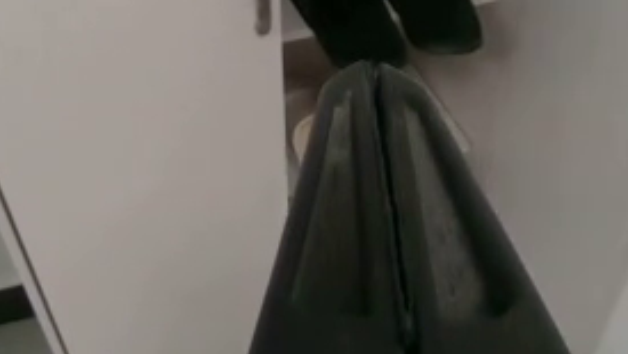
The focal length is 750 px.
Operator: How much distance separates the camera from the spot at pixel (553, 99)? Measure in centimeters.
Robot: 65.9 cm.
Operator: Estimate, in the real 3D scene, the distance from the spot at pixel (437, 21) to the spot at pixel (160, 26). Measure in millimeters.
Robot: 249 mm.
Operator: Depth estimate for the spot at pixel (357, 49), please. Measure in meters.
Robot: 0.631 m.
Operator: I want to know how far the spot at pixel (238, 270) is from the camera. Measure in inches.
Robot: 30.1 in.
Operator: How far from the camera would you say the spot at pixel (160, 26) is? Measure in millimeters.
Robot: 536 mm.
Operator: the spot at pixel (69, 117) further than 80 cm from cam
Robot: No.
